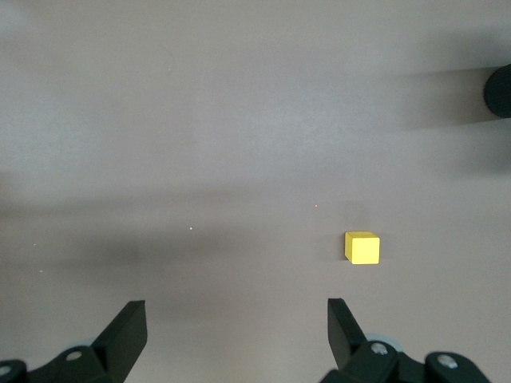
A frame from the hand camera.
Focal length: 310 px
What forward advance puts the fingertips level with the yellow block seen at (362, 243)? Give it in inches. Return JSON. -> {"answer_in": 15.2}
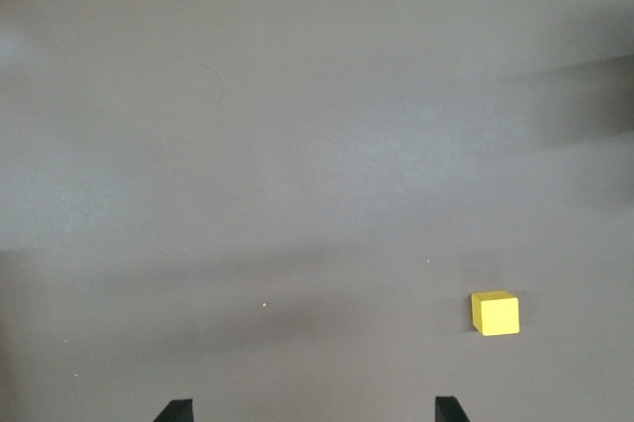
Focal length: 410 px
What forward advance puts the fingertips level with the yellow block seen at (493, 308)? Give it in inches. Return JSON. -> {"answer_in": 15.0}
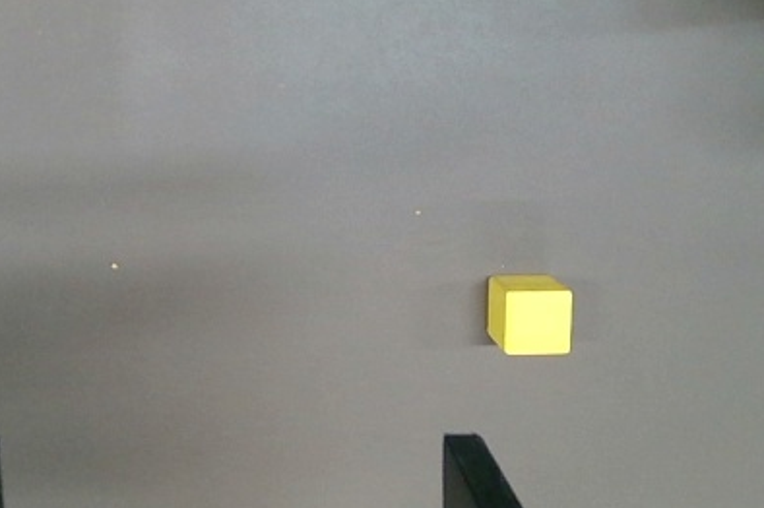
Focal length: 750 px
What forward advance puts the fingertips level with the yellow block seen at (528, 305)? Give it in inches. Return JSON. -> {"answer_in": 15.3}
